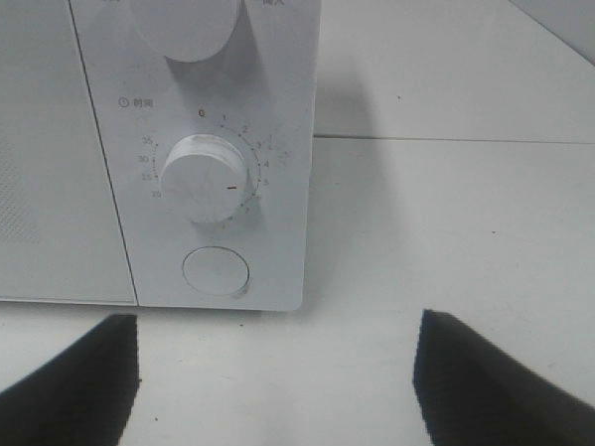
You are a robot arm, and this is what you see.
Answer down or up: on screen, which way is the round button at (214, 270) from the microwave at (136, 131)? Down
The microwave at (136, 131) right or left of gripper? Left
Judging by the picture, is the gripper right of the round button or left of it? Right
